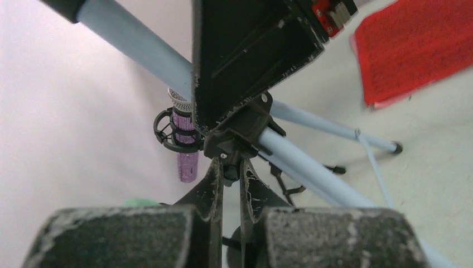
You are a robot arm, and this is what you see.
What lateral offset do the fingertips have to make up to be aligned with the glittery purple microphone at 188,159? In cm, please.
Left: 8.1 centimeters.
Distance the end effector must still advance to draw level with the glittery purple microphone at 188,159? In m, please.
0.143 meters.
